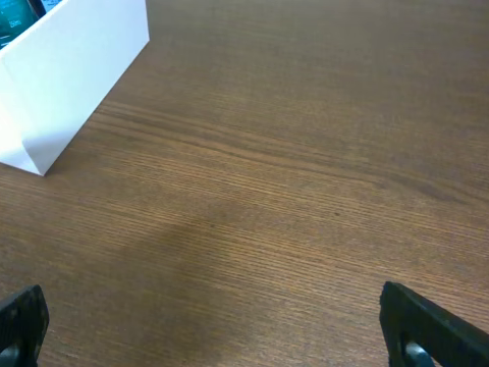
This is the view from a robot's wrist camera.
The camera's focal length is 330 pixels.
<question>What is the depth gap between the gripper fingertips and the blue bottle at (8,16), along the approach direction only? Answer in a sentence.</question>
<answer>It's 22.3cm.</answer>
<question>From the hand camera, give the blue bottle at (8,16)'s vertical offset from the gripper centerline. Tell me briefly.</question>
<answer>8.3cm up.</answer>
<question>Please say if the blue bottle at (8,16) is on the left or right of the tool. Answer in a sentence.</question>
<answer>I'd say left.</answer>
